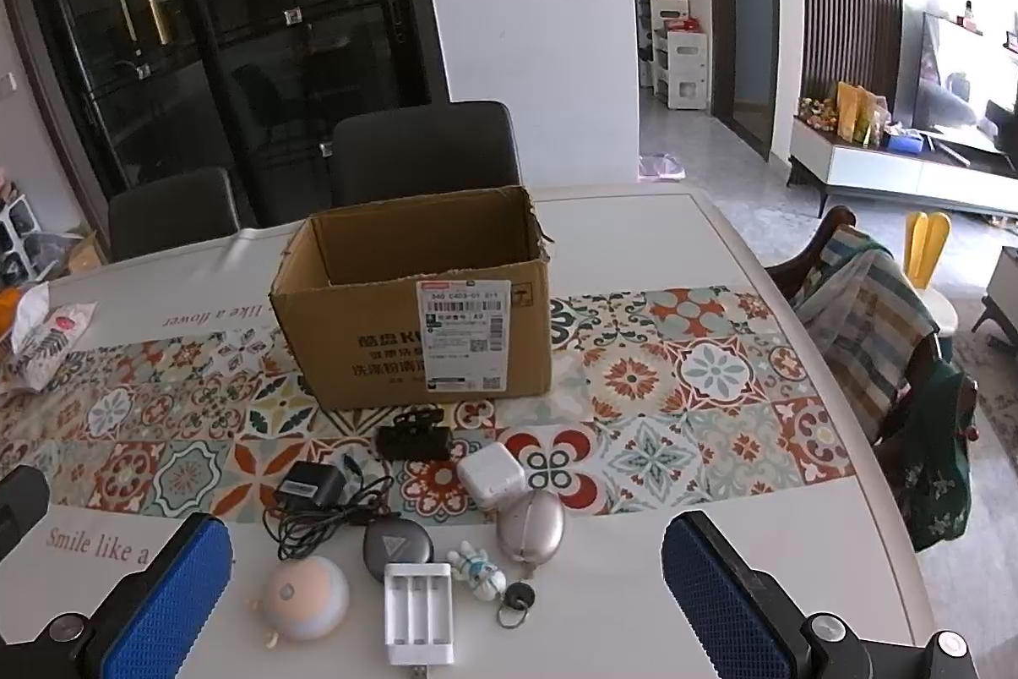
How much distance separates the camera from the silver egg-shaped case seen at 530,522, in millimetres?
Depth: 371 millimetres.
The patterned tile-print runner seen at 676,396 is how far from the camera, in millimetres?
468 millimetres from the camera.
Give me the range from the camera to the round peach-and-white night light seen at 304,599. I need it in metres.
Depth: 0.347 metres.
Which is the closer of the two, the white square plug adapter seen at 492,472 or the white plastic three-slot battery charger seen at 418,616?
Going with the white plastic three-slot battery charger.
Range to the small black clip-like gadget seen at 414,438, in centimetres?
It's about 45.6 centimetres away.
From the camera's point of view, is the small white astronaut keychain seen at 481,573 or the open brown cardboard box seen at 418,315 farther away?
My answer is the open brown cardboard box.
